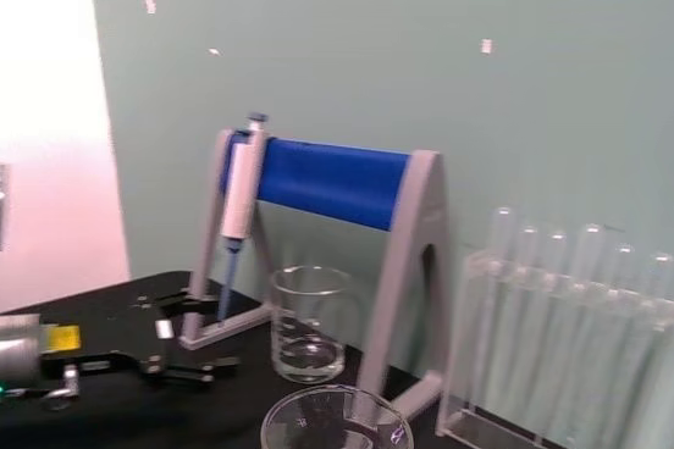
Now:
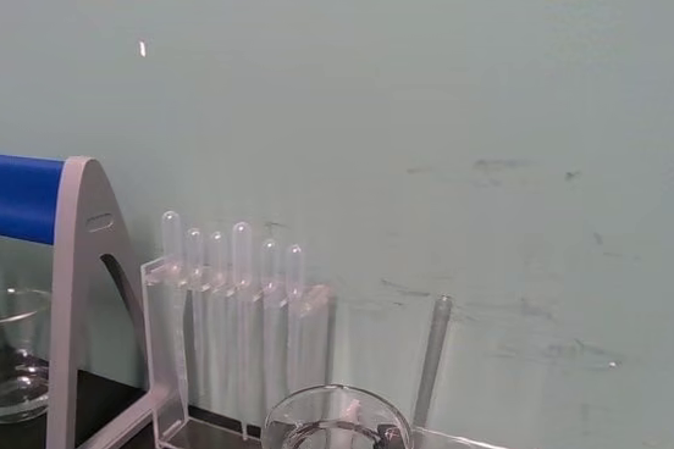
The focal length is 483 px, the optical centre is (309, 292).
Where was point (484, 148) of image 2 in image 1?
out of view
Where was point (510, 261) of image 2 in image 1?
out of view
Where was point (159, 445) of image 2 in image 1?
[440, 432]
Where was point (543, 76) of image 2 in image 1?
out of view
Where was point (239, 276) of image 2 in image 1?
[577, 279]
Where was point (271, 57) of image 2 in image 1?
[654, 47]
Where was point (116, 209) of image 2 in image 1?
[446, 201]
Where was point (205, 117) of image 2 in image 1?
[549, 114]
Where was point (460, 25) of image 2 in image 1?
out of view
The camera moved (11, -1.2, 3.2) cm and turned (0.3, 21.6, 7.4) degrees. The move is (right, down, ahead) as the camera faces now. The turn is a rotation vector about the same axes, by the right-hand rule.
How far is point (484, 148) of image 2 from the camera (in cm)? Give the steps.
Match in image 1: out of view, so can't triangulate
Depth ≈ 33.6 cm
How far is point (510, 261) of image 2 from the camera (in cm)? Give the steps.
Match in image 1: out of view, so can't triangulate
Depth ≈ 35.5 cm
